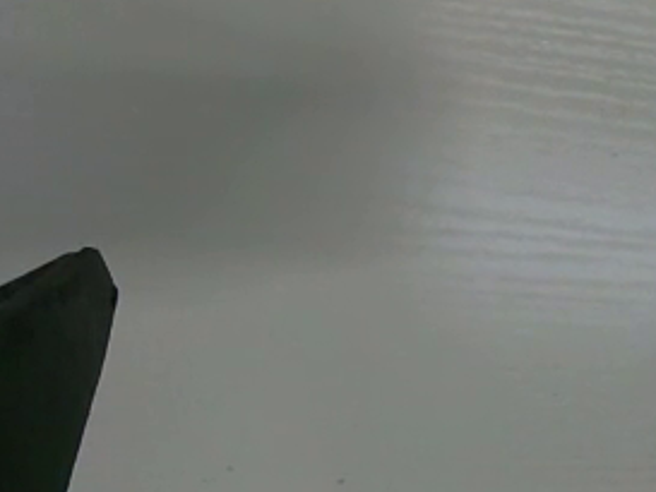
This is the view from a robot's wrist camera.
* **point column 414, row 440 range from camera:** 10 inches
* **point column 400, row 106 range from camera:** 9 inches
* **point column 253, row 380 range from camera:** 10 inches
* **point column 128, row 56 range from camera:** 8 inches
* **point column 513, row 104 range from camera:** 9 inches
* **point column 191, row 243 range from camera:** 9 inches
